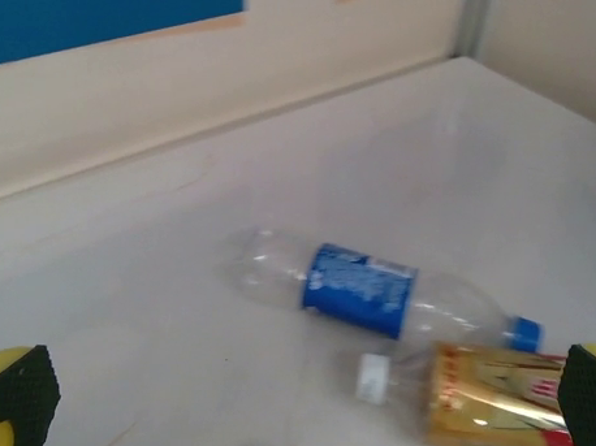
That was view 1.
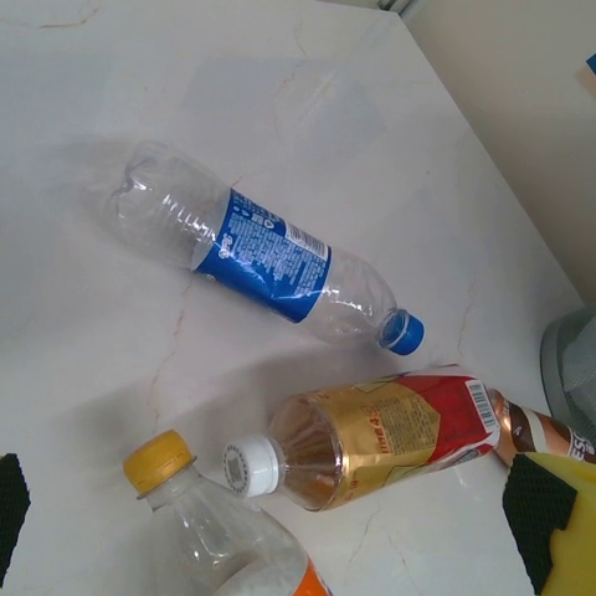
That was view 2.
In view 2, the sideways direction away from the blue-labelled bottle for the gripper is right.
